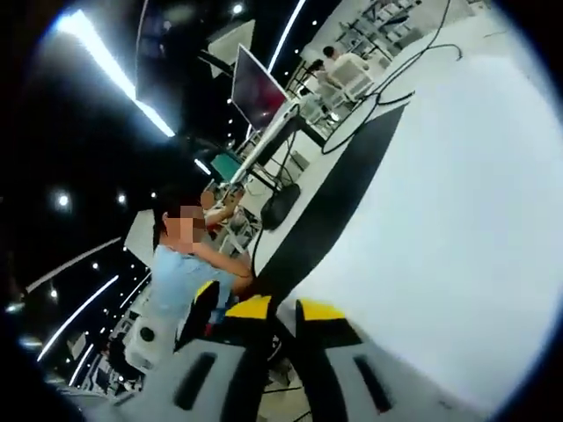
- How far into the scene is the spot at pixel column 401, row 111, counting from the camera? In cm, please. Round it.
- 20 cm
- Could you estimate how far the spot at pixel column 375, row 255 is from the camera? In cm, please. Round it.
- 11 cm
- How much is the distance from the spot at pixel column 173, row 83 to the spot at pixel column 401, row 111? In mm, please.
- 756 mm
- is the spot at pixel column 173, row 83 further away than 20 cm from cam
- yes
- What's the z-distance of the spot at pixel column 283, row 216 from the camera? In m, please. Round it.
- 0.32 m
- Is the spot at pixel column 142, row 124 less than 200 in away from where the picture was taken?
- yes
